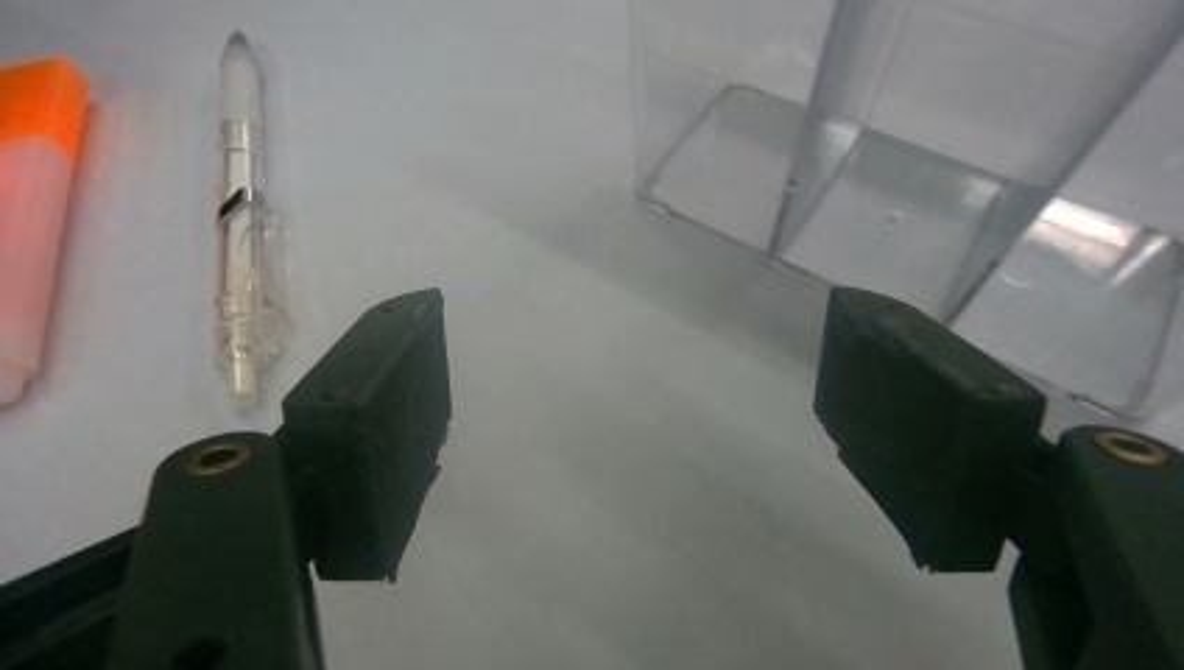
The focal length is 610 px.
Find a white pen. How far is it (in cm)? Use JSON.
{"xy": [249, 325], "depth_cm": 14.6}
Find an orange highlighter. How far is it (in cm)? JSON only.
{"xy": [43, 87], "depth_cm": 18.4}
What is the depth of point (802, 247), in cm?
15.2
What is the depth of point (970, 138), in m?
0.170
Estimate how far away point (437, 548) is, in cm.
12.2
